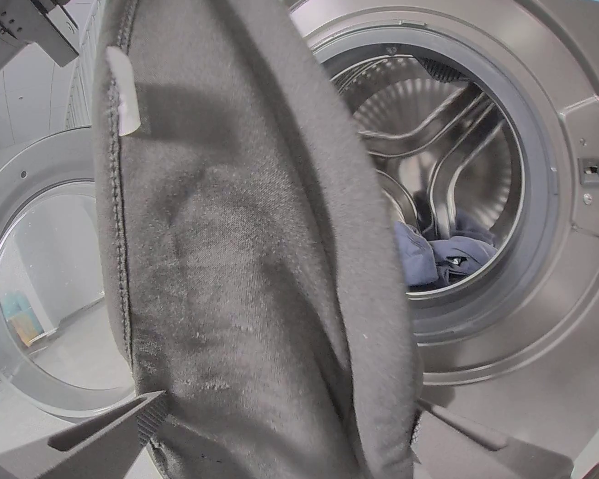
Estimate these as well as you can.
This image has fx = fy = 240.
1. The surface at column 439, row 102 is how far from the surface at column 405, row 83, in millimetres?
about 80mm
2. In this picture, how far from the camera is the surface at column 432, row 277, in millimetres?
about 292mm
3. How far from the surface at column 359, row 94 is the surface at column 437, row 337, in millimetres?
about 478mm
